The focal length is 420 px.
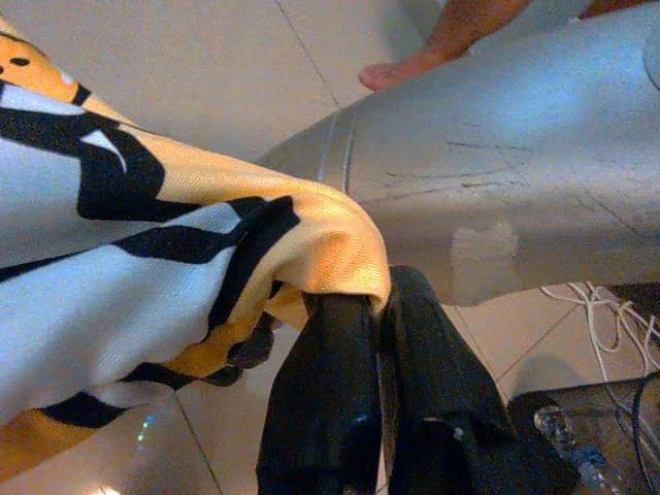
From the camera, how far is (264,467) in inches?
2.34

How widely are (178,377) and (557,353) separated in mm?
1023

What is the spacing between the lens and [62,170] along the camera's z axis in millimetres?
67

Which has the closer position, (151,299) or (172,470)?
(151,299)

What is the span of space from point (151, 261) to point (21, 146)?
2.7cm

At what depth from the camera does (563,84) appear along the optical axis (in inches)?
4.75

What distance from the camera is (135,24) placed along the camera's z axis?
2.435 ft

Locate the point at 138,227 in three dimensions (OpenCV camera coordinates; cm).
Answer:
(-3.5, -0.4, 7.5)

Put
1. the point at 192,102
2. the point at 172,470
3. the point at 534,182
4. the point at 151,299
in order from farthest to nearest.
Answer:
the point at 192,102, the point at 172,470, the point at 534,182, the point at 151,299

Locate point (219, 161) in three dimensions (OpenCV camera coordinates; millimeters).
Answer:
(-23, -17, 82)

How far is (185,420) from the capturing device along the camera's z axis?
0.579m

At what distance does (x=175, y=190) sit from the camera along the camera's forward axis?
7.6 cm

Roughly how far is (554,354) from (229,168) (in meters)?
1.022

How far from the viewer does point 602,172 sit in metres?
0.114

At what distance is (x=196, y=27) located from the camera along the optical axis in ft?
2.614

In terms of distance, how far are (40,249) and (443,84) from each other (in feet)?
0.417

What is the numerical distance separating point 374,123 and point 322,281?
0.096m

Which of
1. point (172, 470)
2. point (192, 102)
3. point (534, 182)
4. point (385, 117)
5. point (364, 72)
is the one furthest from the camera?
point (364, 72)

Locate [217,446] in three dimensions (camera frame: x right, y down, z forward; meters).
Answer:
(-0.165, 0.276, 0.585)

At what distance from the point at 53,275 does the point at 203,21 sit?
0.901m

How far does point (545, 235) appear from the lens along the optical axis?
127mm

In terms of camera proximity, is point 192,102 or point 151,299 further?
point 192,102

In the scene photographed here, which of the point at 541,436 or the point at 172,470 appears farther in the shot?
the point at 541,436
